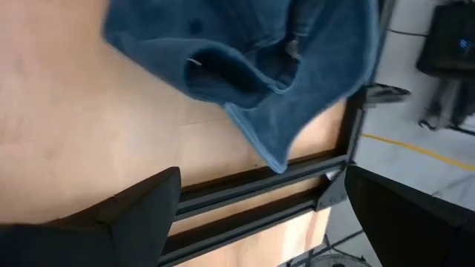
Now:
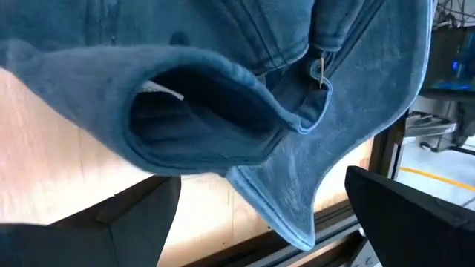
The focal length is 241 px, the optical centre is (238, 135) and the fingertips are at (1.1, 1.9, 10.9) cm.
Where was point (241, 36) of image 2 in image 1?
[239, 23]
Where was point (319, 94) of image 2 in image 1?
[293, 66]
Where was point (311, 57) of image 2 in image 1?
[289, 39]
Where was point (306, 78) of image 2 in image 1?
[285, 54]
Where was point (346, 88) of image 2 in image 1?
[316, 63]
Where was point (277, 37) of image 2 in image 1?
[263, 25]
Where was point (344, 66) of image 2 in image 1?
[315, 46]
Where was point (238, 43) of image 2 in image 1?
[237, 28]
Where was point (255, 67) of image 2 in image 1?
[248, 45]
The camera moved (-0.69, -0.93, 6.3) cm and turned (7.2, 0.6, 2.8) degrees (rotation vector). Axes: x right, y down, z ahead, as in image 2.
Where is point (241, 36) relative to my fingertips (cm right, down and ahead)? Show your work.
In image 1: (239, 23)
Lens distortion: small
Without the rotation = (239, 23) rotated by (-7.2, -0.6, -2.8) degrees = (232, 58)
Shift in y = 58 - 36 = 22 px
Pixels from centre = 58 - 135 = -77 px
Depth = (focal length * move down - pixels from centre * move ahead) / shift = (241 * (-0.93) - (-77) * 6.3) / 22 = (-224.13 - (-485.1)) / 22 = 260.97 / 22 = 11.9 cm
Right of the camera = (x - centre x) * depth / focal length = (241 - 238) * 11.9 / 241 = 0.1 cm
Down from the camera = (y - centre y) * depth / focal length = (36 - 135) * 11.9 / 241 = -4.9 cm
From the fingertips = (right, down, depth) - fingertips = (0.1, -4.9, 11.9) - (1.1, 1.9, 10.9) = (-1.0, -6.8, 1.0) cm
Is that point where the fingertips would close? no
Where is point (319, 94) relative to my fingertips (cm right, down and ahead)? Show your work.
In image 1: (293, 66)
Lens distortion: small
Without the rotation = (293, 66) rotated by (-7.2, -0.6, -2.8) degrees = (286, 95)
Shift in x = 286 - 319 = -33 px
Pixels from centre = 286 - 238 = 48 px
Depth = (focal length * move right - pixels from centre * move ahead) / shift = (241 * (-0.69) - 48 * 6.3) / (-33) = (-166.29 - 302.4) / (-33) = -468.69 / (-33) = 14.2 cm
Right of the camera = (x - centre x) * depth / focal length = (319 - 238) * 14.2 / 241 = 4.8 cm
Down from the camera = (y - centre y) * depth / focal length = (94 - 135) * 14.2 / 241 = -2.4 cm
From the fingertips = (right, down, depth) - fingertips = (4.8, -2.4, 14.2) - (1.1, 1.9, 10.9) = (3.7, -4.3, 3.3) cm
Is that point where the fingertips would close? no
